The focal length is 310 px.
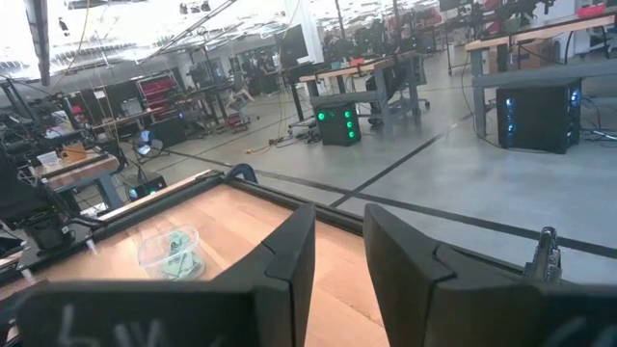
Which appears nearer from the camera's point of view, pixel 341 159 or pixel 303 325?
pixel 303 325

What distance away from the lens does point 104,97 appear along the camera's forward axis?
4.047m

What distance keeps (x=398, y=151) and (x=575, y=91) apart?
1349mm

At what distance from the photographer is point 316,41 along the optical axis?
3875mm

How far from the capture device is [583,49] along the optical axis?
93.57 inches

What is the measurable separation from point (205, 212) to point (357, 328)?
0.459 metres

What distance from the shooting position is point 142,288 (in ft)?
0.110

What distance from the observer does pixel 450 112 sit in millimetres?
3700

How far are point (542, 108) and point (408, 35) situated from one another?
1813mm

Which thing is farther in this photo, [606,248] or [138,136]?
[138,136]

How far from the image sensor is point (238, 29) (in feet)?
15.016

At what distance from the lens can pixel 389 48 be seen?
3342 millimetres

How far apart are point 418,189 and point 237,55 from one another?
3.573 m

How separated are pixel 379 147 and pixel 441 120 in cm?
93.0

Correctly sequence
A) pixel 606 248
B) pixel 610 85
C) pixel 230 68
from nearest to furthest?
1. pixel 606 248
2. pixel 610 85
3. pixel 230 68

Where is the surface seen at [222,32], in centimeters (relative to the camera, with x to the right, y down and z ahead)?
(-125.5, -205.2, 453.8)

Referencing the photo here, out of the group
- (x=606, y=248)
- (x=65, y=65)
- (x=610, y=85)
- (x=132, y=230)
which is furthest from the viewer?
(x=65, y=65)

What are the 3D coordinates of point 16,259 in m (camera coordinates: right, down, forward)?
(-0.596, 0.180, 0.631)

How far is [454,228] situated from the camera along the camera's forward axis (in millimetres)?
1770

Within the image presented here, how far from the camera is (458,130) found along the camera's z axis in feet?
10.375

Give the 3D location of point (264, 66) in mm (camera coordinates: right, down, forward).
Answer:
(-664, -1634, 4779)

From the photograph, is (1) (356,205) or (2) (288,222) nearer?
(2) (288,222)

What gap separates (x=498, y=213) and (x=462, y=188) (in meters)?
0.377
